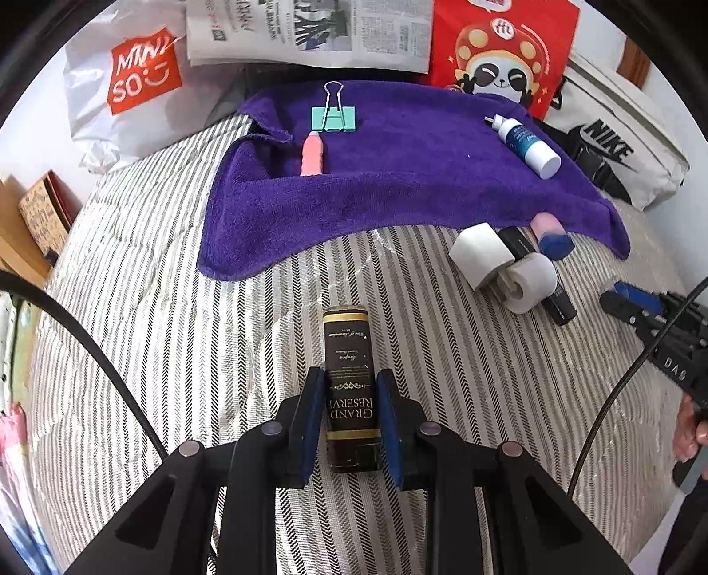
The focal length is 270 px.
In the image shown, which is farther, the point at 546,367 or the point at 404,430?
the point at 546,367

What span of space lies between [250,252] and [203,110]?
0.771 feet

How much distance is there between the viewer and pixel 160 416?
0.344ft

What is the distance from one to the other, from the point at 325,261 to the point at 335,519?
13.6 cm

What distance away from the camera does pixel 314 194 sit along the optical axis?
14.4 centimetres

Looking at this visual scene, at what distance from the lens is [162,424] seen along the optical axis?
4.06 inches

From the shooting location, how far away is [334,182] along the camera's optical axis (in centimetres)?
14.3

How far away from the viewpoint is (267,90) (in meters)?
0.228

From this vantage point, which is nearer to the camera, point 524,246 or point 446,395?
point 446,395

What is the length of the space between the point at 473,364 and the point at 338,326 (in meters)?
0.074

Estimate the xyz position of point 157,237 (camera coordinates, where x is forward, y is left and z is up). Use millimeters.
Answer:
(168, 150, 42)

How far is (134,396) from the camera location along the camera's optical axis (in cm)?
10.7

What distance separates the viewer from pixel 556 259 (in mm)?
172

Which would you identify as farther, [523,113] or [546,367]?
[523,113]

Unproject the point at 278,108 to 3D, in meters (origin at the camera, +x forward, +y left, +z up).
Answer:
(0.225, 0.074, 0.183)

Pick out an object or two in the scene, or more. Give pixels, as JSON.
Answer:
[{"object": "cable", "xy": [109, 368]}, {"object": "Miniso bag", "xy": [132, 84]}]

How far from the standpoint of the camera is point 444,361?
131 millimetres

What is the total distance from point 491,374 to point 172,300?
190 mm
